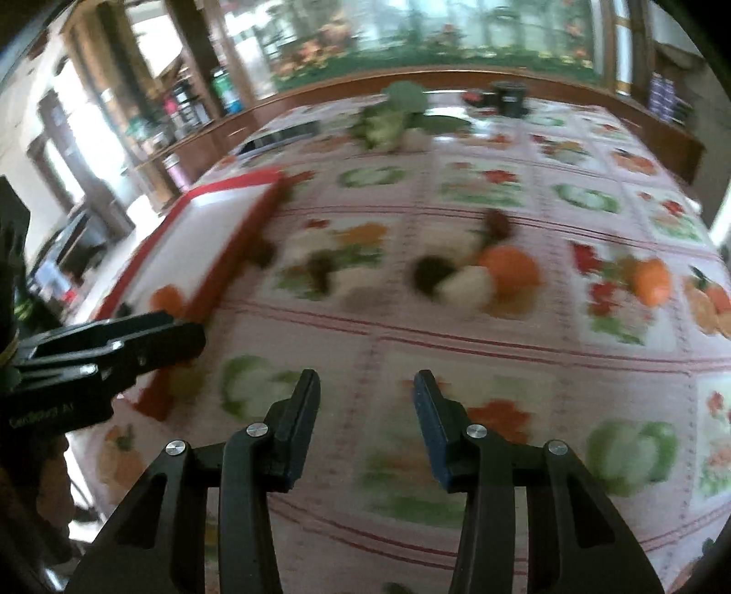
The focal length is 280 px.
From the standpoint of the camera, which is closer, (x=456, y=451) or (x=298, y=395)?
(x=456, y=451)

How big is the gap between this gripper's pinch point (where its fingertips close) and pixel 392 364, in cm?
3.8

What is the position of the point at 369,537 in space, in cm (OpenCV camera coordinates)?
(0.3, 11.7, 10.6)

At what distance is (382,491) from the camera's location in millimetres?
121

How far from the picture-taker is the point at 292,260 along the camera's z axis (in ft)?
0.779

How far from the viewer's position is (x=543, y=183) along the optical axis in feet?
0.759

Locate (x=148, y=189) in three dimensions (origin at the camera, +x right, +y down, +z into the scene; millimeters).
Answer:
(-1629, -876, 1542)

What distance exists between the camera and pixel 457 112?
15.09 inches

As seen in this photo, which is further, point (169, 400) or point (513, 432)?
point (169, 400)

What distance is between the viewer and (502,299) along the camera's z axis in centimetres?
17.0

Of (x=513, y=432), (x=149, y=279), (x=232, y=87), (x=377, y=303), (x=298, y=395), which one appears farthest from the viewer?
(x=232, y=87)

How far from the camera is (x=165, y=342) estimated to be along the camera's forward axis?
0.105m

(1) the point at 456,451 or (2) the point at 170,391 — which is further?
(2) the point at 170,391

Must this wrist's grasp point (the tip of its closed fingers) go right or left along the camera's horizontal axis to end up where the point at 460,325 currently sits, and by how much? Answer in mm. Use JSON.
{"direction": "right", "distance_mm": 59}

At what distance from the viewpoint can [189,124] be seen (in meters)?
1.235

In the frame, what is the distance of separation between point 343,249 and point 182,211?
1.011 ft

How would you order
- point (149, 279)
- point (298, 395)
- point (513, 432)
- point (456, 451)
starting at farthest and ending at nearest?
point (149, 279), point (513, 432), point (298, 395), point (456, 451)

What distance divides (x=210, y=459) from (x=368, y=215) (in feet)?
0.752

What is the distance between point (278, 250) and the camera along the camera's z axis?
25.0cm

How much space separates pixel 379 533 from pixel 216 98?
1.768 metres

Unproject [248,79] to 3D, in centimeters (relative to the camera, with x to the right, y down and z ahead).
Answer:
(-59.9, -117.7, 102.4)

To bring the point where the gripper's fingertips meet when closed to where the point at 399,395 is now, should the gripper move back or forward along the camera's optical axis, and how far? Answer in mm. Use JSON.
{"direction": "forward", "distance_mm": 22}

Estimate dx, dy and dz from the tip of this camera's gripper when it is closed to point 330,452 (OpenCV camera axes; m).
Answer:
(-0.019, 0.045, 0.011)

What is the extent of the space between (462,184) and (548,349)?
0.183 metres

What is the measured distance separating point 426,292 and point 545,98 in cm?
125.3

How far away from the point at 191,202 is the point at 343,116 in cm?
32.8

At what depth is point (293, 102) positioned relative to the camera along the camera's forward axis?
3.524 ft
